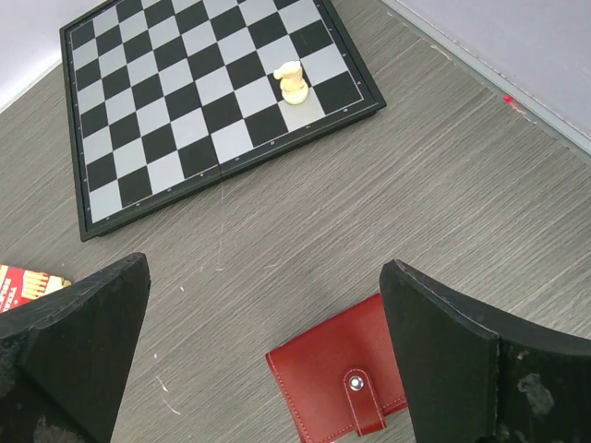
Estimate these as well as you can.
Measured from the camera, the spot at pixel (323,361) is 29.6 cm away.
The spot at pixel (151,79) lies at roughly 43.1 cm from the camera.
The spot at pixel (310,377) lies at roughly 29.4 cm from the camera.
In this image, the depth of the spot at pixel (548,211) is roughly 31.0 cm.
The distance from the camera to the spot at pixel (321,309) is 32.6 cm.
